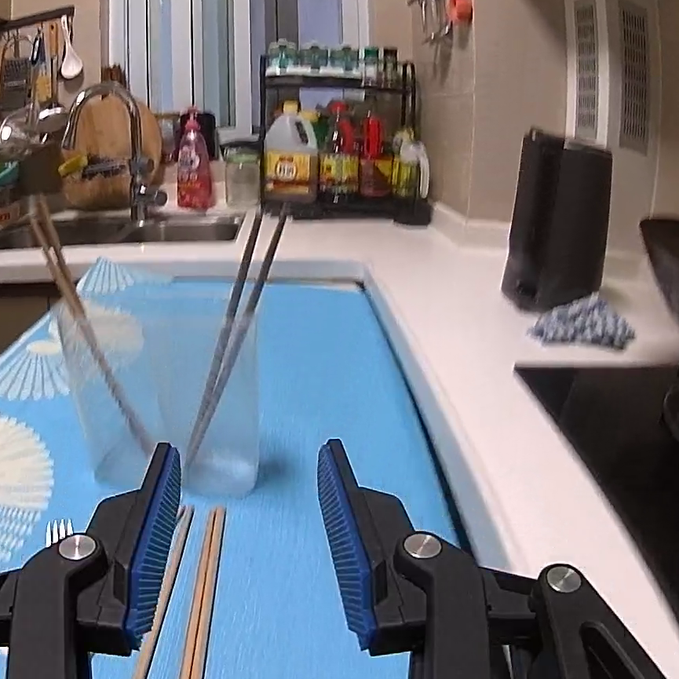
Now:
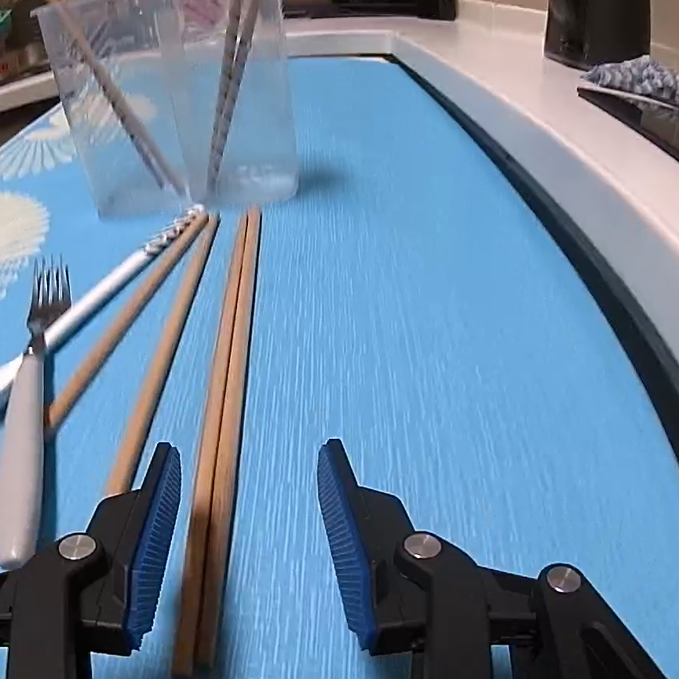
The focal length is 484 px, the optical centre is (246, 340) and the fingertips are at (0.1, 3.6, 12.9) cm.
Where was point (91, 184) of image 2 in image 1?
[86, 434]
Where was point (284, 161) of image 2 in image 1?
[249, 448]
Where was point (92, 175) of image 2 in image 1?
[86, 423]
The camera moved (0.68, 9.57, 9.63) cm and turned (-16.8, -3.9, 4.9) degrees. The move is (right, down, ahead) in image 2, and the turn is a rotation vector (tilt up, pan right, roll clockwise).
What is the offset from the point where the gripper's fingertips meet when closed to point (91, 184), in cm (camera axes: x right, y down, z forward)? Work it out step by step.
Same point in image 1: (86, 434)
Lens distortion: too large to triangulate
Estimated depth ~ 30.8 cm
Right of the camera ~ -10.7 cm
Down from the camera ~ -10.7 cm
From the fingertips = (right, down, depth) - fingertips = (-10.7, -10.7, 30.8) - (0.1, 3.6, 12.9) = (-10.8, -14.3, 17.9) cm
Would closing now pinch that exact spot? no
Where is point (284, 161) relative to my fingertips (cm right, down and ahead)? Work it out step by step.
Same point in image 1: (249, 448)
Lens distortion: too large to triangulate
Estimated depth ~ 28.3 cm
Right of the camera ~ 2.3 cm
Down from the camera ~ -11.0 cm
From the fingertips = (right, down, depth) - fingertips = (2.3, -11.0, 28.3) - (0.1, 3.6, 12.9) = (2.2, -14.6, 15.4) cm
Would closing now pinch that exact spot? no
